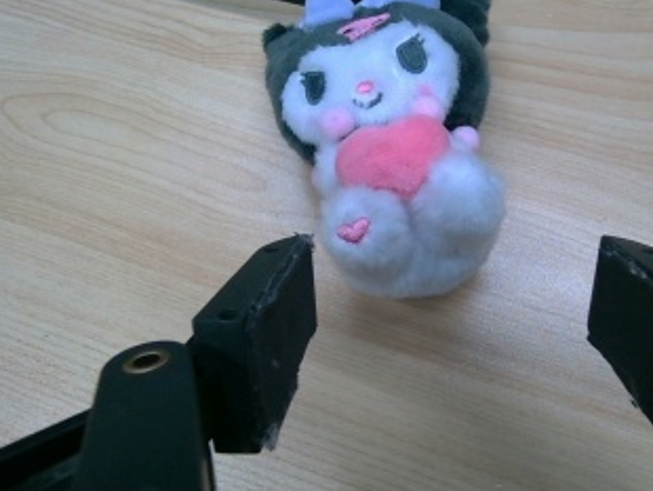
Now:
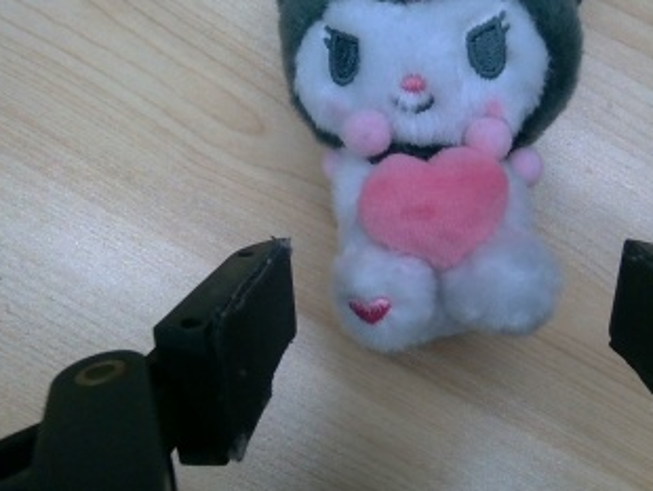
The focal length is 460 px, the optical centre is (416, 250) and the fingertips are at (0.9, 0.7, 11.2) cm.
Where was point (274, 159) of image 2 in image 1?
[275, 204]
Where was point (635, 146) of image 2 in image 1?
[565, 145]
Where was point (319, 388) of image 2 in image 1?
[333, 388]
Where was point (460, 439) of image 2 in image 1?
[477, 416]
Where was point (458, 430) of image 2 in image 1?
[473, 408]
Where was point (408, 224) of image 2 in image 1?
[373, 159]
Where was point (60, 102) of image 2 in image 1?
[108, 194]
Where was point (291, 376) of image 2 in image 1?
[306, 381]
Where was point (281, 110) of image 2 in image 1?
[278, 170]
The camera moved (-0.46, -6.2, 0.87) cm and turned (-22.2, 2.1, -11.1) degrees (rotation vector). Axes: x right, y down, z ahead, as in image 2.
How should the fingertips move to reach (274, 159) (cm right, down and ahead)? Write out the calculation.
Same point in image 1: (275, 204)
Lens distortion: small
Corrected for the turn = (275, 204) rotated by (22.2, -2.1, 11.1) degrees = (267, -29)
Shift in y = -29 − 159 = -188 px
Pixels from centre = -29 − 250 = -279 px
Depth = (focal length × move down − pixels from centre × move ahead) ÷ shift = (460 × (-6.2) − (-279) × 0.87) ÷ (-188) = (-2852 − (-242.73)) ÷ (-188) = -2609.27 ÷ (-188) = 13.9 cm
Right of the camera = (x − centre x) × depth ÷ focal length = (274 − 416) × 13.9 ÷ 460 = -4.3 cm
Down from the camera = (y − centre y) × depth ÷ focal length = (159 − 250) × 13.9 ÷ 460 = -2.7 cm
Offset = (right, down, depth) − fingertips = (-4.3, -2.7, 13.9) − (0.9, 0.7, 11.2) = (-5.2, -3.4, 2.7) cm
Would the fingertips close on that exact spot? no
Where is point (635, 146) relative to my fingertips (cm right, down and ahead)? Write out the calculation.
Same point in image 1: (565, 145)
Lens distortion: small
Corrected for the turn = (565, 145) rotated by (22.2, -2.1, 11.1) degrees = (610, -31)
Shift in y = -31 − 146 = -177 px
Pixels from centre = -31 − 250 = -281 px
Depth = (focal length × move down − pixels from centre × move ahead) ÷ shift = (460 × (-6.2) − (-281) × 0.87) ÷ (-177) = (-2852 − (-244.47)) ÷ (-177) = -2607.53 ÷ (-177) = 14.7 cm
Right of the camera = (x − centre x) × depth ÷ focal length = (635 − 416) × 14.7 ÷ 460 = 7.0 cm
Down from the camera = (y − centre y) × depth ÷ focal length = (146 − 250) × 14.7 ÷ 460 = -3.3 cm
Offset = (right, down, depth) − fingertips = (7.0, -3.3, 14.7) − (0.9, 0.7, 11.2) = (6.1, -4.0, 3.5) cm
Would the fingertips close on that exact spot? no
